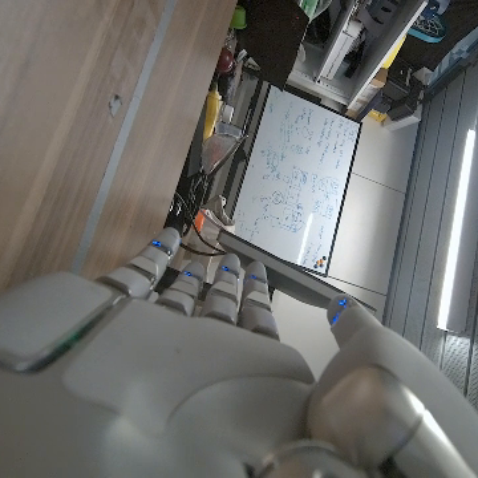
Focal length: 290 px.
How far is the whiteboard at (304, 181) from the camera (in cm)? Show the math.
True size ≈ 75.6 cm
Edges: (248, 166), (343, 193)
Apparent size = √((343 - 248)² + (193 - 166)²) = 99 px
Depth = focal length × true size / apparent size = 290 × 75.6 / 99 = 221.5 cm
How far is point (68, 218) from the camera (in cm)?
21.1
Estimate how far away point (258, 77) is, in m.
2.258
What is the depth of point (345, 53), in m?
2.304
